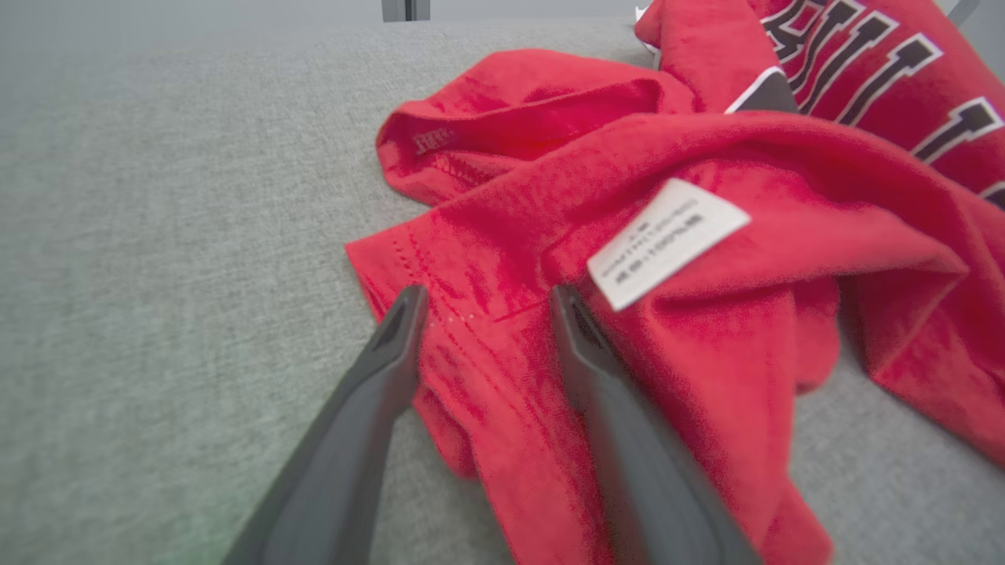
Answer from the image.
Where in the image can you see any red hem?
=> [470, 345]
white care label visible? Reply YES or NO.
=> YES.
